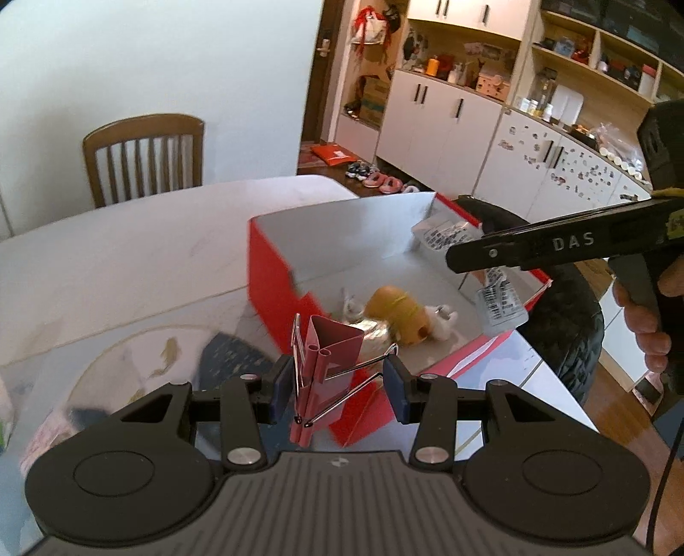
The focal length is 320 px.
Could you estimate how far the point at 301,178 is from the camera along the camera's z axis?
0.651 meters

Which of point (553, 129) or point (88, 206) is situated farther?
point (553, 129)

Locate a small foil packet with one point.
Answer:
[372, 336]

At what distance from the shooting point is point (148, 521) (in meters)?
0.035

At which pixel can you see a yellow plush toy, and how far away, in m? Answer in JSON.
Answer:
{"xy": [400, 314], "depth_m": 0.340}

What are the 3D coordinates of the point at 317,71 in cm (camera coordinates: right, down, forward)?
(-20.1, -205.6, 257.6)

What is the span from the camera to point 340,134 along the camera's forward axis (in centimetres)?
294.8

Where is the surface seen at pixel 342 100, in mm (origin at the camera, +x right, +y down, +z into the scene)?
(33, -1809, 2770)

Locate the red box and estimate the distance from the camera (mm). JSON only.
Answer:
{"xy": [274, 274], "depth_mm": 284}

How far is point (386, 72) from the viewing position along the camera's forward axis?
7.841 feet

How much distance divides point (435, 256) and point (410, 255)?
4.0 cm

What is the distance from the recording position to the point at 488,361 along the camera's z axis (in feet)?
1.198

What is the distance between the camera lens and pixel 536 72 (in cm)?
144.2

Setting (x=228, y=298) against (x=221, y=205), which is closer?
(x=228, y=298)

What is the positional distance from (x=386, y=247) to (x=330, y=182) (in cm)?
26.6

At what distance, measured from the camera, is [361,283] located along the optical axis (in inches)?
16.84

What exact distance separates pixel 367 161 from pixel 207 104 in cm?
198.9

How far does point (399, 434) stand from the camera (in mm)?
279

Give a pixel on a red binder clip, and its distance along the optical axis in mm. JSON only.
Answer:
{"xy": [327, 355], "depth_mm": 123}

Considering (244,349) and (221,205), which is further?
(221,205)

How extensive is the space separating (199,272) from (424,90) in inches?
90.49
